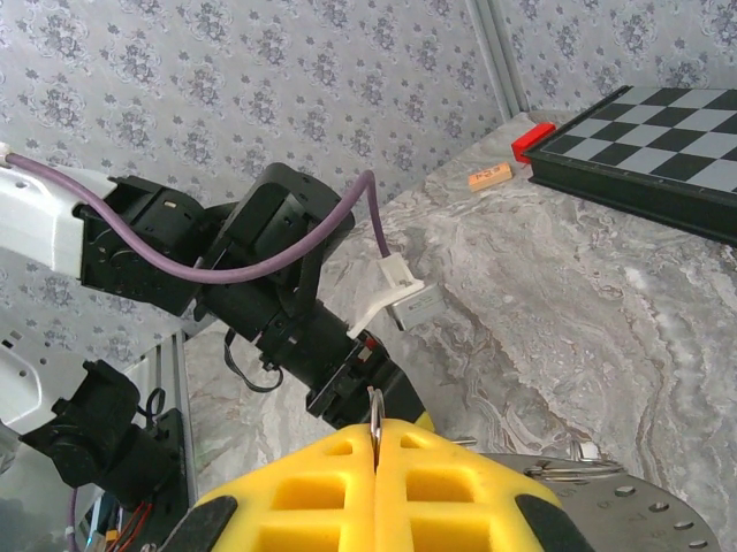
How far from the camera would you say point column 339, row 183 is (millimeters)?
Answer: The depth is 778 millimeters.
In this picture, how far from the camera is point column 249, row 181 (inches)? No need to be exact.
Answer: The camera is 28 inches from point column 249, row 181.
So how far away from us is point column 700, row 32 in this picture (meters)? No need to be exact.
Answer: It's roughly 0.51 meters from the lens.
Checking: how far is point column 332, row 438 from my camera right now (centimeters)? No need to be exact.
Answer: Estimated at 8 centimeters.
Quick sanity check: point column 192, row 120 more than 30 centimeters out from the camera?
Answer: Yep.
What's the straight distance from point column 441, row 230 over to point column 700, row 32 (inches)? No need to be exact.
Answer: approx 15 inches
